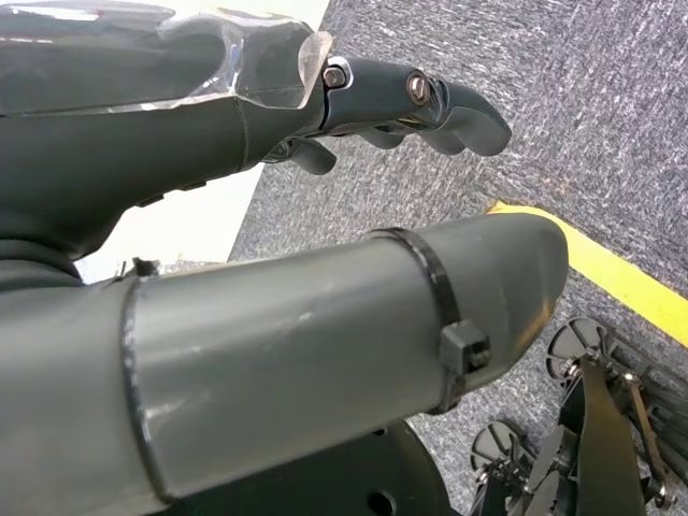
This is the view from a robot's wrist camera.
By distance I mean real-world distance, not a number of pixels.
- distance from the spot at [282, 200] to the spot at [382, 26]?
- 0.440 meters
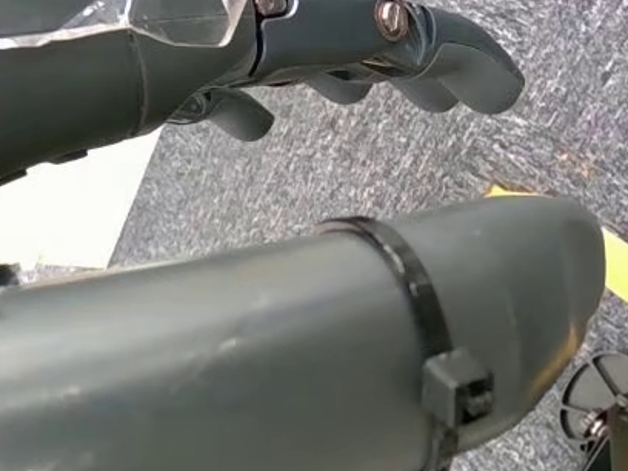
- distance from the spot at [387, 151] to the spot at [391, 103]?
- 0.058 meters
